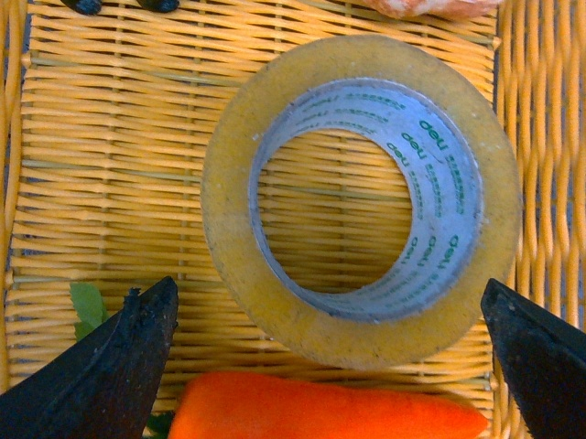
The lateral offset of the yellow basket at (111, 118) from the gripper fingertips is 86 millimeters to the left.
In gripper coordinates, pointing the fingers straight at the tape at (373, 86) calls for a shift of 18 millimeters to the right and 46 millimeters up.
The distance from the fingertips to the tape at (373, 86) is 72 millimeters.
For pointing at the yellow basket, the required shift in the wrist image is up.
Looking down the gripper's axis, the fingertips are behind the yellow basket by 76 millimeters.
